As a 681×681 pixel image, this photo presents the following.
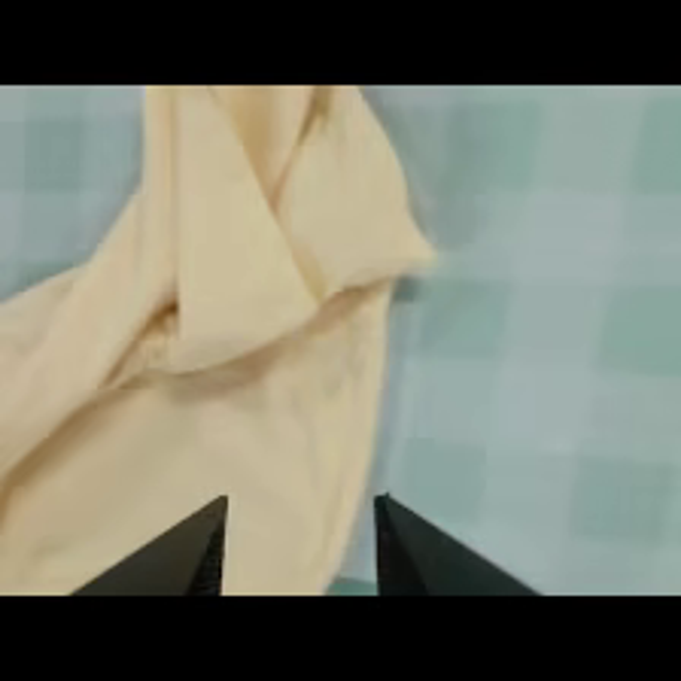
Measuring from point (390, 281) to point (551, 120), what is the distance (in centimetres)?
9.7

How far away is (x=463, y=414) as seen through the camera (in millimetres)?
333

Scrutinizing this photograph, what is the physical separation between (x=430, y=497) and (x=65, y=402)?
8.17 inches

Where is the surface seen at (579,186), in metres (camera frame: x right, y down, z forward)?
(0.122, -0.083, 0.301)

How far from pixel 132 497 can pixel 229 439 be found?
0.072m

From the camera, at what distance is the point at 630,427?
1.015ft

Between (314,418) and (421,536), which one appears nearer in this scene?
(421,536)

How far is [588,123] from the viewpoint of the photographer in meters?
0.297

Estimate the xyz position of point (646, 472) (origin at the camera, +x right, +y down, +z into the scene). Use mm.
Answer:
(156, 42, 310)

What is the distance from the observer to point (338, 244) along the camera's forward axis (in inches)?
13.34

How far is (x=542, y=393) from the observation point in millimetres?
320

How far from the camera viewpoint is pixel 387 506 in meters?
0.185

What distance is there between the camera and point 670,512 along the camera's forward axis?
12.20 inches

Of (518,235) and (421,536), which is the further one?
(518,235)

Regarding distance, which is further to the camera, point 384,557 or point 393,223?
point 393,223

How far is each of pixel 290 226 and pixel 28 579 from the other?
265 millimetres

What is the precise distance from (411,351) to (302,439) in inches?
2.87

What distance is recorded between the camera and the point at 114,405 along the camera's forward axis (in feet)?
1.291

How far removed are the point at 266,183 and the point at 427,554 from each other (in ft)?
0.786

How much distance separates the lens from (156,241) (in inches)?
14.39

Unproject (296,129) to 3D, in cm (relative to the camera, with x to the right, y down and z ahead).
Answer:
(0.0, -12.1, 33.8)
